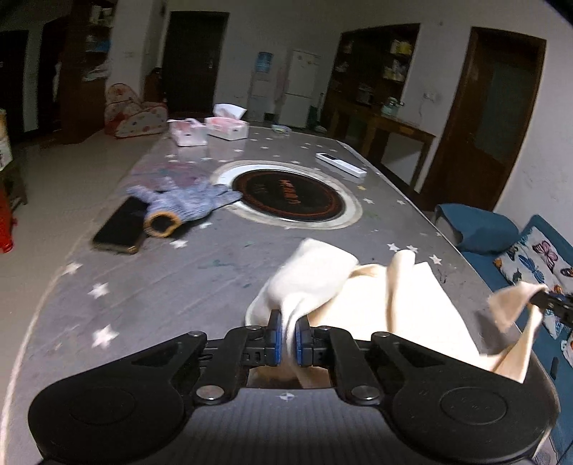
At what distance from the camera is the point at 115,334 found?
20.9 cm

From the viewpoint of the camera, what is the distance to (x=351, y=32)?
341.7 cm

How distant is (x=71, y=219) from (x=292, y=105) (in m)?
3.855

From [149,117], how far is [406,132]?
2.933m

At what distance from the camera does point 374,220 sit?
0.507 meters

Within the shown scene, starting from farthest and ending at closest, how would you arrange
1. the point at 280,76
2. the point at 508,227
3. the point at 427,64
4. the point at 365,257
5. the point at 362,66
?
the point at 280,76 → the point at 362,66 → the point at 427,64 → the point at 508,227 → the point at 365,257

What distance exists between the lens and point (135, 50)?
2513 mm

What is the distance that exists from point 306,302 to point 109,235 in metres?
0.292

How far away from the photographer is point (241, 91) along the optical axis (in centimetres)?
407.3

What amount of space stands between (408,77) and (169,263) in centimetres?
327.1

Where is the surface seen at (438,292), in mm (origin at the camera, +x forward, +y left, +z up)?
(340, -217, -60)

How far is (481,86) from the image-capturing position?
1597 mm

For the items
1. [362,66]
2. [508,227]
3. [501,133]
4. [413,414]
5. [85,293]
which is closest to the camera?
[413,414]

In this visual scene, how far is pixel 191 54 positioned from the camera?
3.426 m

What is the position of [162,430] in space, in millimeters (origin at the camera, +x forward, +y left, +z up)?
(42, 26, -38)

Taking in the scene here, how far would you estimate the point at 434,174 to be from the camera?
7.235 feet

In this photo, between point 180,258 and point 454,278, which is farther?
point 454,278

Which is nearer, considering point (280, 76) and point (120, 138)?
point (120, 138)

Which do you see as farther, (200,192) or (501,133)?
(501,133)

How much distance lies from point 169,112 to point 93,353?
475.6 cm

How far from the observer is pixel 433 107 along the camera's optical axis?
210.2cm

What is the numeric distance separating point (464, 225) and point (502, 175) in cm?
102.3

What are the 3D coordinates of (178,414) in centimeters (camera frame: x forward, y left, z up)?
(4.9, 2.5, -3.7)
